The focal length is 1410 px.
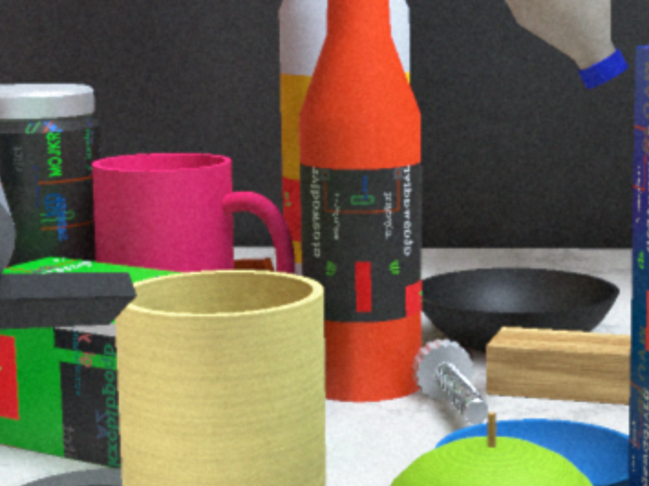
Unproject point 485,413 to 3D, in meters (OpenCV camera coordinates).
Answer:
(0.071, 0.076, 0.624)

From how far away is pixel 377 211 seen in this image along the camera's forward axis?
67.3 centimetres

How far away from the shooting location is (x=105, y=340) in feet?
1.961

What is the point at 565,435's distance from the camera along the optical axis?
58.2 centimetres

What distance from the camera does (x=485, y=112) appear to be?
1.063 meters

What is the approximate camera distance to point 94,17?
1.085m

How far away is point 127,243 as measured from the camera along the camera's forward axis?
2.341 feet

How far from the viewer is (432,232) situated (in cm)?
108.5

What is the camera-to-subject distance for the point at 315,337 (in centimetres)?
45.0

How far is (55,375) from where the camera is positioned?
61.6 cm

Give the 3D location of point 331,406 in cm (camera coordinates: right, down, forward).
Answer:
(0.4, 7.9, 68.6)
